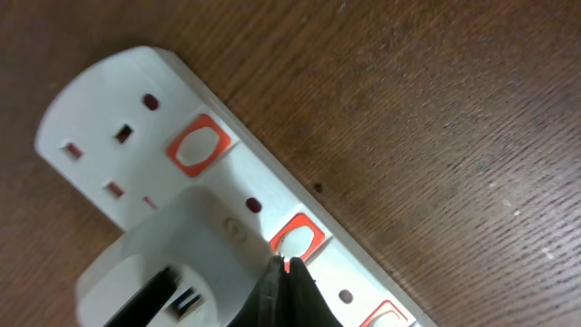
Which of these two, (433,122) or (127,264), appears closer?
(127,264)

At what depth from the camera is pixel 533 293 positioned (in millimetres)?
140

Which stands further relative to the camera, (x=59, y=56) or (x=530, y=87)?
(x=59, y=56)

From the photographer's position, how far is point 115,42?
133mm

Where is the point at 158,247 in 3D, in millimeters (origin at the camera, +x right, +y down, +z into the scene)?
(-39, 26, 88)

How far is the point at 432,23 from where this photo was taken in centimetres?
11.6

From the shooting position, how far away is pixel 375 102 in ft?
0.416

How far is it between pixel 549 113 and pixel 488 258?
6.9 centimetres

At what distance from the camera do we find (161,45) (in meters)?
0.131

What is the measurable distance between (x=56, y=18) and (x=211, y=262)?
136mm

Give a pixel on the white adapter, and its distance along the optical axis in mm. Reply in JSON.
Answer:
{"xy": [172, 263], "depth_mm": 87}

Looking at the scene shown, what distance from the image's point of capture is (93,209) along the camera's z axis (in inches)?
6.26

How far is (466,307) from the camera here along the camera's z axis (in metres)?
0.146

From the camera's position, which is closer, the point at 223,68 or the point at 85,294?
the point at 85,294

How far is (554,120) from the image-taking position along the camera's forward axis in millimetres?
120

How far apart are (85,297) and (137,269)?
0.024 m

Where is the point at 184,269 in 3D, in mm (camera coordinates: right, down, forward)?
(-30, 32, 87)

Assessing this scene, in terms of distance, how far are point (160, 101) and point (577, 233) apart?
186 mm
